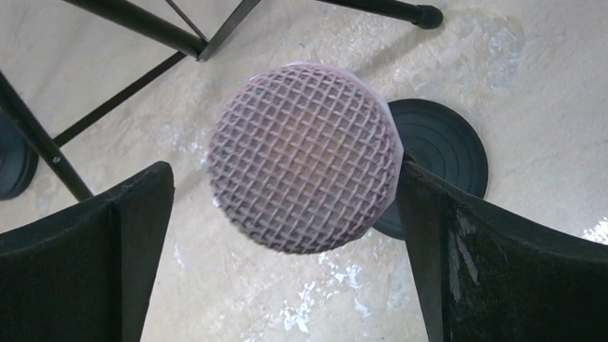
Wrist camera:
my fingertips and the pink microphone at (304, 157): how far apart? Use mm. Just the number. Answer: 43
